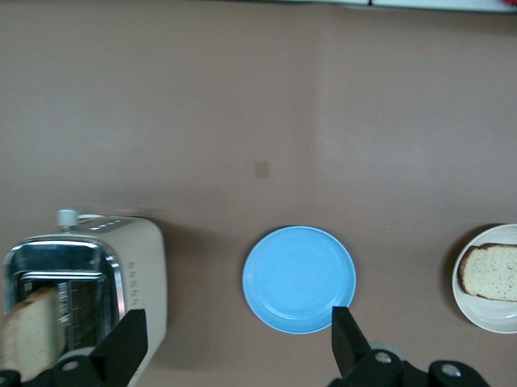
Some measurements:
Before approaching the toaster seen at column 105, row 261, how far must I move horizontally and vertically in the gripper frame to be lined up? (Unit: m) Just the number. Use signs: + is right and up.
[-0.186, -0.039]
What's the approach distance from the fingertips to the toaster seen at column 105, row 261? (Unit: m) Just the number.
0.224
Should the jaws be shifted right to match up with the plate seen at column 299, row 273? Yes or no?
Yes
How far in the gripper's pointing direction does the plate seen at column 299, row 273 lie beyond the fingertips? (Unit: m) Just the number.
0.396
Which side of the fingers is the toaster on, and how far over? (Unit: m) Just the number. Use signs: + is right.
-0.186
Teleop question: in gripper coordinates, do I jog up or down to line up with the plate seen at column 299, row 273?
down
